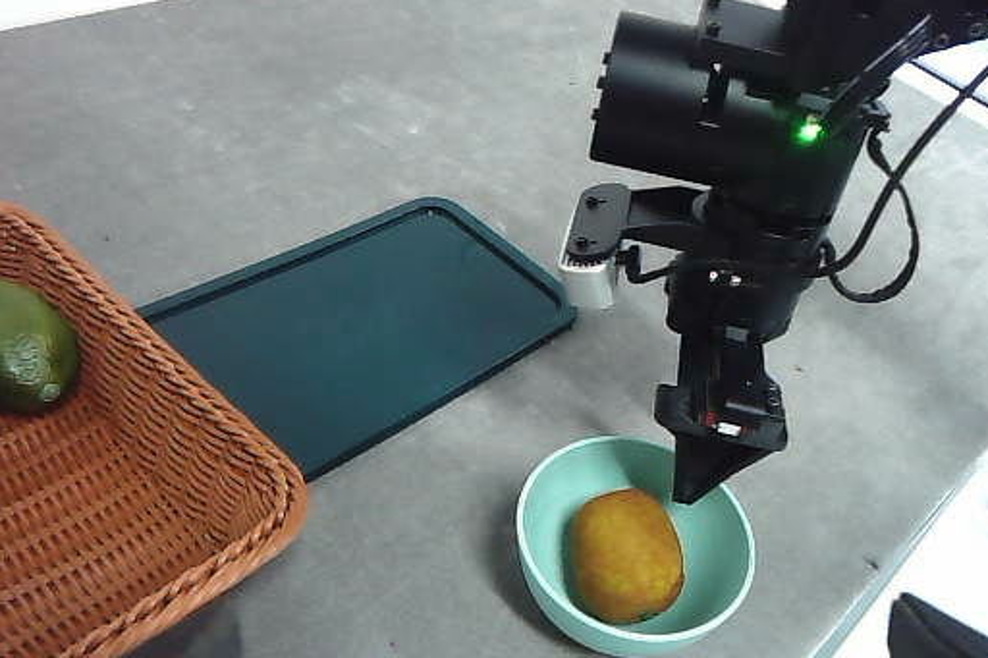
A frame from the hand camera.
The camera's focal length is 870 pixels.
### If the green fruit at 2,334 were knocked straight sideways toward the farther of the photo's left and right edges, which edge would it head for, right or left?
right

### Would the centre of the photo get closer to the green fruit at 2,334 if the green fruit at 2,334 were nudged slightly rightward?
yes

